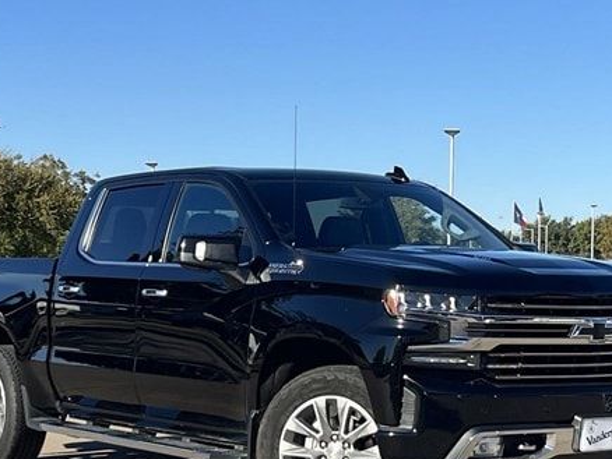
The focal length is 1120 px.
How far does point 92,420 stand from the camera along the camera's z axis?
7.41 m

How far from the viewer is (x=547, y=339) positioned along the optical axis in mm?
5585

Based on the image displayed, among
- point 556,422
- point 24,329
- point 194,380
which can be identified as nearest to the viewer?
point 556,422

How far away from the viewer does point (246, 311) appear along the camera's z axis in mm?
6284

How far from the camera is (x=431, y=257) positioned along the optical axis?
6.02m

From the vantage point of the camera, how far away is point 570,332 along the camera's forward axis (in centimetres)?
564

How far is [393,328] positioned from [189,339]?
60.7 inches

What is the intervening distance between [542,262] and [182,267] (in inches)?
84.1

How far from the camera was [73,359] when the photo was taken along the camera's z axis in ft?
24.5

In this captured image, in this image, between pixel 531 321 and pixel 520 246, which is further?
pixel 520 246

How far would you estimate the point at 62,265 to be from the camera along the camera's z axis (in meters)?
7.74

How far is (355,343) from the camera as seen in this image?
565 centimetres

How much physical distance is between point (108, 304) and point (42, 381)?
3.14 ft

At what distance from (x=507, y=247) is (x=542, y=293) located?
6.04 feet

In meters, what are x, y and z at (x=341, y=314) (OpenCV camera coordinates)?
(0.18, 0.44, 5.76)

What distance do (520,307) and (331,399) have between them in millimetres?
1095

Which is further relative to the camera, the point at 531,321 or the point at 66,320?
the point at 66,320

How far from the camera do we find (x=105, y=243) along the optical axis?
25.1ft

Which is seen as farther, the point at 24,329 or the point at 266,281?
the point at 24,329

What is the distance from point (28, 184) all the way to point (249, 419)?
154 ft

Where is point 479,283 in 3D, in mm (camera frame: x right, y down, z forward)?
(864, 271, 5566)

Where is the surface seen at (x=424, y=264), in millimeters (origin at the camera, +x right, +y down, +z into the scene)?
(612, 181, 5813)

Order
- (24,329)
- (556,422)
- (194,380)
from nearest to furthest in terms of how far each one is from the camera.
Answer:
(556,422)
(194,380)
(24,329)
